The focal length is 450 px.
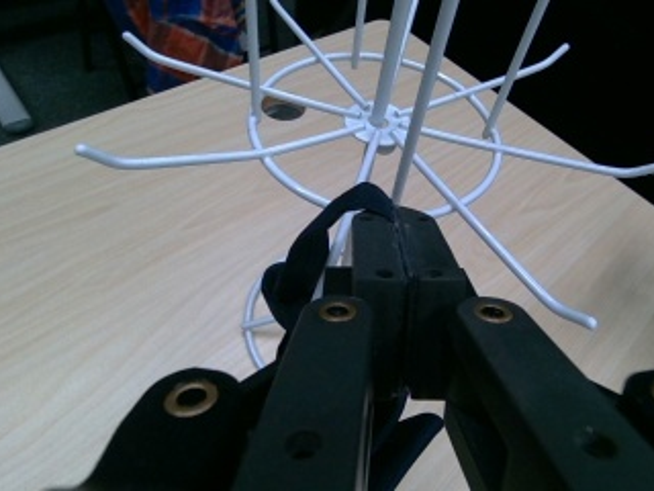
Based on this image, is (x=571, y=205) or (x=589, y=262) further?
(x=571, y=205)

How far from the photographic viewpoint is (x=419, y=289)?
0.085 meters

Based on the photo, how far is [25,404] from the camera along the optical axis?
0.970ft

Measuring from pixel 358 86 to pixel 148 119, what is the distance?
0.781 feet

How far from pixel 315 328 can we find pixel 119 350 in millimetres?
293

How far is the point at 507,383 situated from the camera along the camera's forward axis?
5.9 cm

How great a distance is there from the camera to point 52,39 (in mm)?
1427

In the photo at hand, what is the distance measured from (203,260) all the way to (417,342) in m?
0.307

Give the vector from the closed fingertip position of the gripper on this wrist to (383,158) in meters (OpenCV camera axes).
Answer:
(0.042, -0.094, 0.355)

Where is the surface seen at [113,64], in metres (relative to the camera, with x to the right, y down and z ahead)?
(-0.643, -0.548, 1.388)

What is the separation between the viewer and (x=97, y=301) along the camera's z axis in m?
0.340

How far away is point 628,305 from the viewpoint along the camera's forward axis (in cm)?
38.9

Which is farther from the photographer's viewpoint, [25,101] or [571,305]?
[25,101]

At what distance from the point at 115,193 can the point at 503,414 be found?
0.405m

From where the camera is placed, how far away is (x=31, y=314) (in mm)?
330

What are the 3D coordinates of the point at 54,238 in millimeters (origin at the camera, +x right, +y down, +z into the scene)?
(-216, -6, 368)

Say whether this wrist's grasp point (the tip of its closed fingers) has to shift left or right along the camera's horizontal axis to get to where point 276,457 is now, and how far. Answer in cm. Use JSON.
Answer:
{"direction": "left", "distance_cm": 2.4}

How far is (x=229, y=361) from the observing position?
1.062 feet

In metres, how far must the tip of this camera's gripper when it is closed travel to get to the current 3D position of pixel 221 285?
0.270

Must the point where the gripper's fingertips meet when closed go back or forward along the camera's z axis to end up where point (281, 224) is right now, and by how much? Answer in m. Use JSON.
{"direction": "forward", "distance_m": 0.290}

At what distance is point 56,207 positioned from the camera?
38.5 centimetres

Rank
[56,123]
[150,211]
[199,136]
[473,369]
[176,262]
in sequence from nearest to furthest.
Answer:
[473,369]
[176,262]
[150,211]
[199,136]
[56,123]

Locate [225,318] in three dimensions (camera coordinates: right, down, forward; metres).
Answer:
(-0.076, 0.055, 0.343)

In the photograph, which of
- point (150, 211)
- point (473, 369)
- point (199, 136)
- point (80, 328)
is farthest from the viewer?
point (199, 136)

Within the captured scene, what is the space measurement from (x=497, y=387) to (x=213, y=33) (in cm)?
104.1

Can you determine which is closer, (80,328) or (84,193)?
(80,328)

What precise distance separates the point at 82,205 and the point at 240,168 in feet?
0.448
